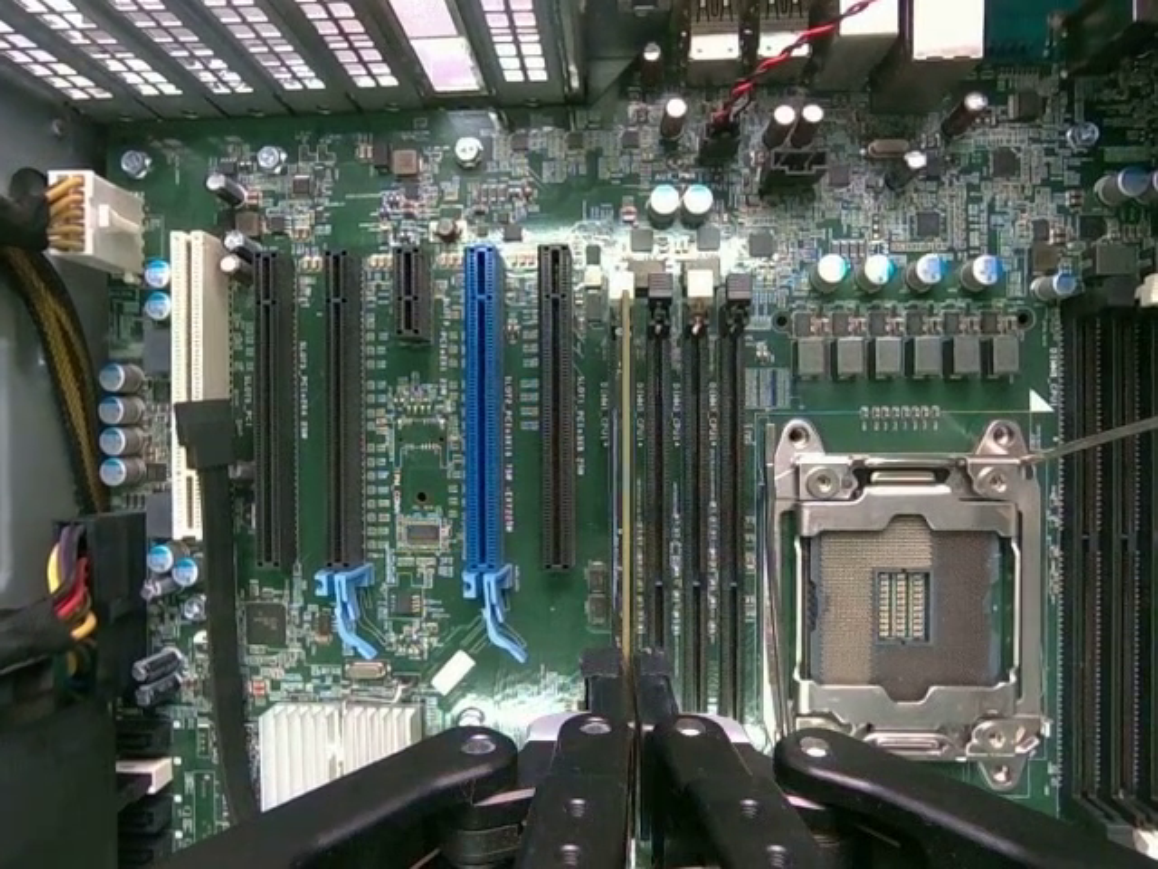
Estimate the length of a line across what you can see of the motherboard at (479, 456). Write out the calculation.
Actual size: about 26.7 cm
Edge pixels: (114, 468), (1058, 438)
Size in the image = sqrt((1058 - 114)^2 + (468 - 438)^2) = 944 px
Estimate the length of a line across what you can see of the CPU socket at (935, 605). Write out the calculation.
Actual size: about 6.8 cm
Edge pixels: (795, 605), (1043, 605)
Size in the image = 1043 - 795 = 248 px
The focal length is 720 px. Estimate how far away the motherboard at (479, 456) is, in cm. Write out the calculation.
Distance = focal length * actual size / size in the image = 720 * 26.7 / 944 = 20.4 cm
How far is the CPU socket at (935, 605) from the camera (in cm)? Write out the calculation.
Distance = focal length * actual size / size in the image = 720 * 6.8 / 248 = 19.7 cm
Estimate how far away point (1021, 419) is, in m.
0.20
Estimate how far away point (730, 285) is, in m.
0.18
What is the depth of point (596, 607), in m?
0.20
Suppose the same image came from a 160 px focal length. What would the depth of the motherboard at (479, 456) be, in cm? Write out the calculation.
Distance = focal length * actual size / size in the image = 160 * 26.7 / 944 = 4.5 cm
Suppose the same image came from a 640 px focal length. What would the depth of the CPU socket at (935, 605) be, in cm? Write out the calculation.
Distance = focal length * actual size / size in the image = 640 * 6.8 / 248 = 17.5 cm
